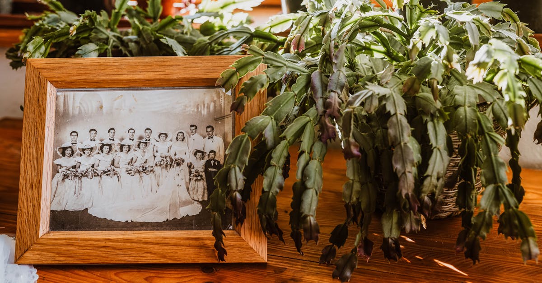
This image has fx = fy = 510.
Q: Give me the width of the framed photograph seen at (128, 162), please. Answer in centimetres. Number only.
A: 26.9
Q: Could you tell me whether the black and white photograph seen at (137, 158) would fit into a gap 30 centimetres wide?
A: yes
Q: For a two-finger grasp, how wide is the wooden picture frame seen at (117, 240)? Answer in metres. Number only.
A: 0.295
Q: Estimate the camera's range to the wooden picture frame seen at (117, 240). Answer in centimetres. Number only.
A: 55.6
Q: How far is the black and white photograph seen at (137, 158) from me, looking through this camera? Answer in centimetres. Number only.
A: 57.8
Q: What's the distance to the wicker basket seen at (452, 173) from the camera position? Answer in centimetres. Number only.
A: 56.9
